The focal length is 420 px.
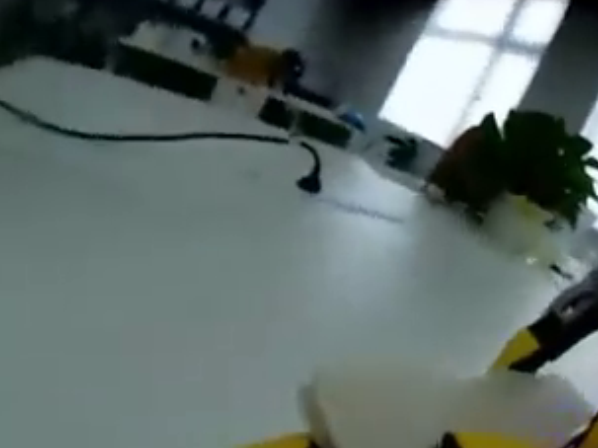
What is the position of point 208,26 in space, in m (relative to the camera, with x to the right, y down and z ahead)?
(-1.158, -2.295, 4.395)

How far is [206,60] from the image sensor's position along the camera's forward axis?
2.779m

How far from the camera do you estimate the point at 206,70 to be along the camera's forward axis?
274.4cm

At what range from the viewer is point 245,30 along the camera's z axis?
4.579 meters

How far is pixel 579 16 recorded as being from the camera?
96.10 inches

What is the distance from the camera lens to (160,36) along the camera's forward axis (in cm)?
272.8

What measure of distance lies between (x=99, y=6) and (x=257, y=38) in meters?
1.990

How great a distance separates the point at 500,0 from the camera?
3.205m

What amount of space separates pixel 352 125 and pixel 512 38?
5.435 feet

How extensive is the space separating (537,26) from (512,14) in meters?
0.352

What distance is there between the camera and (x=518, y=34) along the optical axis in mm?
2982

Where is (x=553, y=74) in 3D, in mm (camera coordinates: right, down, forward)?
(1897, -1220, 2597)

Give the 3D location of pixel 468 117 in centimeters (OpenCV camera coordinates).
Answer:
(143.8, -95.5, 328.8)

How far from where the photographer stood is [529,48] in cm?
285.9

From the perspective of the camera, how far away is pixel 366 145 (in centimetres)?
322.7

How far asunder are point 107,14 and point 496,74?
4.107 m

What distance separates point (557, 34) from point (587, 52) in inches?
13.53

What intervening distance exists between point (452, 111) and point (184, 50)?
92.55 inches
